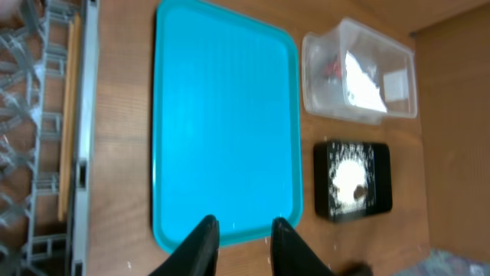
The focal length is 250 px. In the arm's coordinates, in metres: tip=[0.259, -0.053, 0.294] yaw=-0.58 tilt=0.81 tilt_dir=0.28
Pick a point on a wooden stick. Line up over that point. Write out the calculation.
Wooden stick: at (75, 25)
Spot straight below the gripper: (121, 183)
Offset right in the image ≈ -0.069 m
Offset up in the image ≈ 0.194 m
Image right, in the arm's axes = (cos(yaw), sin(yaw)) = (cos(-0.58), sin(-0.58)) = (0.836, -0.548)
Image up, in the arm's axes = (-sin(yaw), cos(yaw)) = (0.548, 0.836)
Move = offset right × image right + offset up × image up = -0.069 × (0.836, -0.548) + 0.194 × (0.548, 0.836) = (0.049, 0.200) m
Target = tip + move = (0.259, -0.053) + (0.049, 0.200) = (0.308, 0.147) m
Distance to move = √(0.049² + 0.200²) = 0.206 m
Lined up to begin with (within 0.02 m)? 0.206 ≥ 0.02, so no
